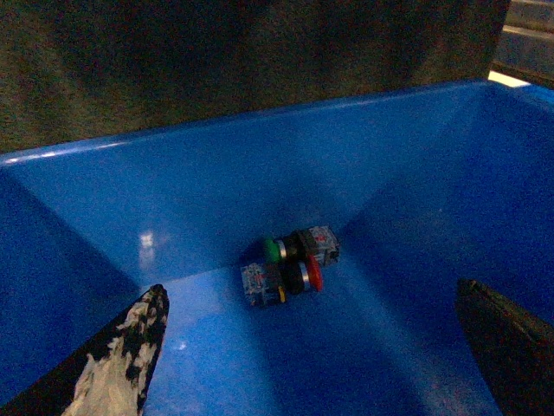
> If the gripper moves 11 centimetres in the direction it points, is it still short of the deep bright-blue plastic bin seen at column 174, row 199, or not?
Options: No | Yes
Yes
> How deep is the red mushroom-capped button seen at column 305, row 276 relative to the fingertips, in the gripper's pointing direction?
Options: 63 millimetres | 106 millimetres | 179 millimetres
179 millimetres
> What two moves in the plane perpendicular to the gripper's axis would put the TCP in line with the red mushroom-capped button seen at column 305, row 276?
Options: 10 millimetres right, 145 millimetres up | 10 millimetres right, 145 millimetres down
10 millimetres right, 145 millimetres down
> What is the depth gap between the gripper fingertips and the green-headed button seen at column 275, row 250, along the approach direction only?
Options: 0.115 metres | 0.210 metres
0.210 metres
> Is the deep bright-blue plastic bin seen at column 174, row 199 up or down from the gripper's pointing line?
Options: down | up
down
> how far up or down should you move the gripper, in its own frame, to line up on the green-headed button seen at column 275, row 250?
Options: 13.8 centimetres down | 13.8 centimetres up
13.8 centimetres down
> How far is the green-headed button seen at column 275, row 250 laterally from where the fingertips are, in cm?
1.7 centimetres left
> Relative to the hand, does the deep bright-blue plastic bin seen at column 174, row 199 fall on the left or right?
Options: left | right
left
